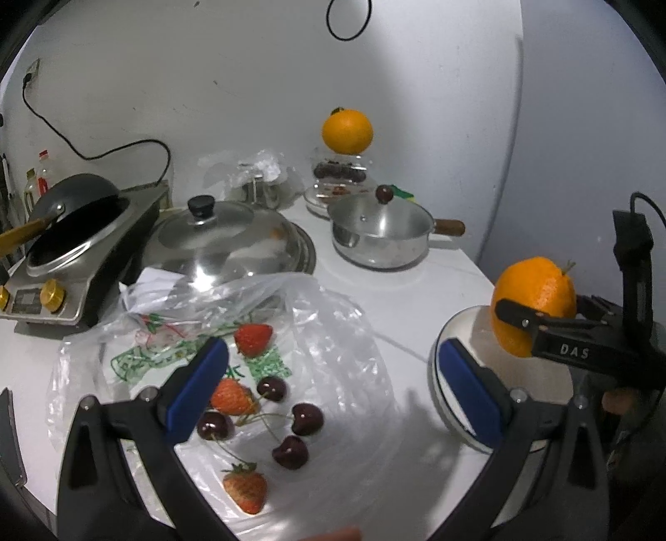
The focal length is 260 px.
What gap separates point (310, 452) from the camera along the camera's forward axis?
0.168 m

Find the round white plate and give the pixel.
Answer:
[462,333]

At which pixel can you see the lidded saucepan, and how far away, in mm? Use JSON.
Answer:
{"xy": [381, 237], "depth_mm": 328}

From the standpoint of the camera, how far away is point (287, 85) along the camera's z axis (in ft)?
1.497

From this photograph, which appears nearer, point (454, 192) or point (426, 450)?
point (426, 450)

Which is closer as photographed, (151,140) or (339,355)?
(339,355)

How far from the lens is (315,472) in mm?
155

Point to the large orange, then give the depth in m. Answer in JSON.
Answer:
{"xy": [530, 286], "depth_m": 0.164}

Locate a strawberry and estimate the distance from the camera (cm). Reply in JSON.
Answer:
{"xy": [253, 339], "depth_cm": 23.4}

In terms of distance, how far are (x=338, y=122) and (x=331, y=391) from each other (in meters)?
0.422

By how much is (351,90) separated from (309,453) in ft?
2.127

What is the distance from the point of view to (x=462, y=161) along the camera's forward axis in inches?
24.57

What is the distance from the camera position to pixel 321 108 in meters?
0.503

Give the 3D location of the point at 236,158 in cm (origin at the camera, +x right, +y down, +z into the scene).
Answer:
(-22.6, -26.3, 53.5)

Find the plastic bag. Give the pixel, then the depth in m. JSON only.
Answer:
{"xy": [333, 333], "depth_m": 0.207}

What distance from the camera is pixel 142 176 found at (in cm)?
49.3

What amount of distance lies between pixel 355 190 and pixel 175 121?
45.9cm

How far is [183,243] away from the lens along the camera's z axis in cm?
30.1

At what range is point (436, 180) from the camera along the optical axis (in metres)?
0.653

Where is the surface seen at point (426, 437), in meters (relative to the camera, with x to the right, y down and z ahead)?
(0.084, 0.150, 0.180)

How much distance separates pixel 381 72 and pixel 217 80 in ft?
1.246

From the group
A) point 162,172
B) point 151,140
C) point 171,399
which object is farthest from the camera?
point 162,172
